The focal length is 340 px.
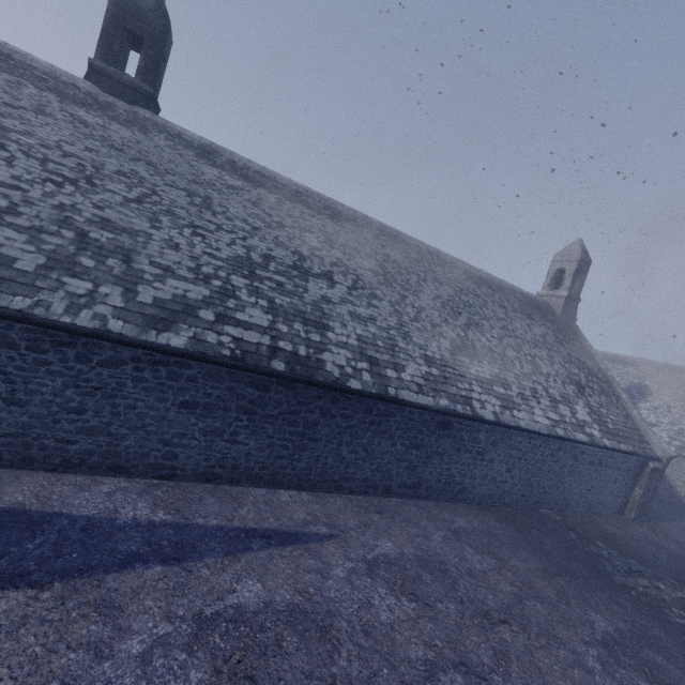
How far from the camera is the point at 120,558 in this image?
5.17m

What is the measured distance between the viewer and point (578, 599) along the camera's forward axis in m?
7.78

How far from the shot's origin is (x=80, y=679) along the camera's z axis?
3602 mm

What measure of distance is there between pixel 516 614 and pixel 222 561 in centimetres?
571

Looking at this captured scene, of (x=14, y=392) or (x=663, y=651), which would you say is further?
(x=663, y=651)

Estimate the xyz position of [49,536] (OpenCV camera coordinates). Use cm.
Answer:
(-440, 292, 515)

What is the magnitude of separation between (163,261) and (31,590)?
6.25 m

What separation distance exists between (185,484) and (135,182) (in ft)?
26.2

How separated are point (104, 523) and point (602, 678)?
875cm

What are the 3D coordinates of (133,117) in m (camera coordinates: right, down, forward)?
(-6.73, -7.25, 11.02)

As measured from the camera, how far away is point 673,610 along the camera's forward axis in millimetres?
8594

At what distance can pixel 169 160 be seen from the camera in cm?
1080

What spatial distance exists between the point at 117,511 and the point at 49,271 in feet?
15.2

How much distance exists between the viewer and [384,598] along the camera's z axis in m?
6.01

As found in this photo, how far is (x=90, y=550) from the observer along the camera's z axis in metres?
5.14

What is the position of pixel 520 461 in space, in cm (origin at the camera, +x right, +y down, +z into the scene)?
(613, 410, 1177)

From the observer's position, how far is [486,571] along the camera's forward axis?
25.5ft

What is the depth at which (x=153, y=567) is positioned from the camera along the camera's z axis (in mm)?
5184

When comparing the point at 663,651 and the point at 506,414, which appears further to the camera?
the point at 506,414

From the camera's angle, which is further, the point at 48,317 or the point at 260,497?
the point at 260,497

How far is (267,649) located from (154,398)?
476 centimetres

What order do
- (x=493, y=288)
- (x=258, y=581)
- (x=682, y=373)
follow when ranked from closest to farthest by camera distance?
(x=258, y=581)
(x=493, y=288)
(x=682, y=373)

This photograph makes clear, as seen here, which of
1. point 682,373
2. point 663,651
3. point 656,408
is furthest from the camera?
point 682,373
